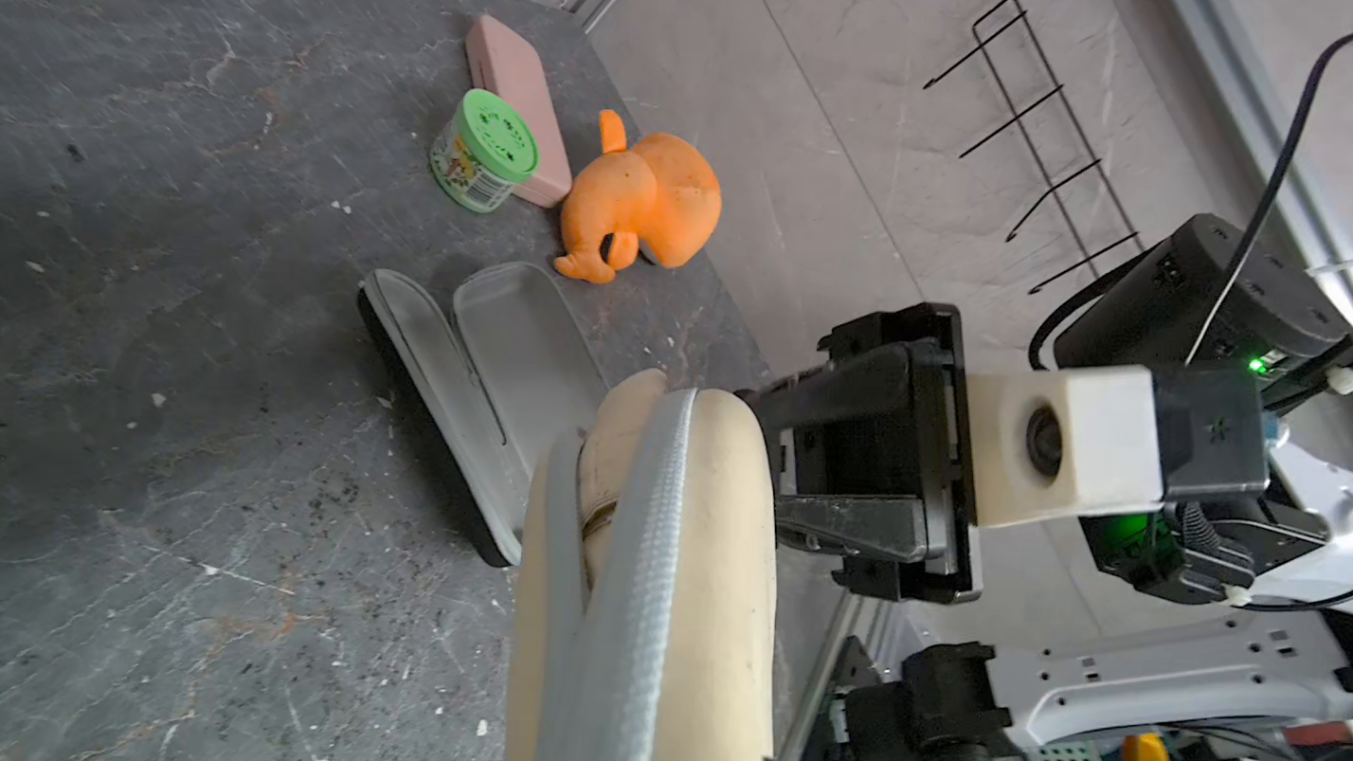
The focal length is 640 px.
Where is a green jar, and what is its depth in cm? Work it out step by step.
Position in the image: (485, 152)
Endpoints: (449, 193), (516, 113)
Apparent span = sqrt((516 - 449)**2 + (193 - 113)**2) = 104 px
Real span ~ 8.0 cm
Distance from the camera = focal length * real span / apparent span = 640 * 8.0 / 104 = 49.2 cm
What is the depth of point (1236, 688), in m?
0.408
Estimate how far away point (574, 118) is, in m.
0.676
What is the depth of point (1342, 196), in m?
0.548
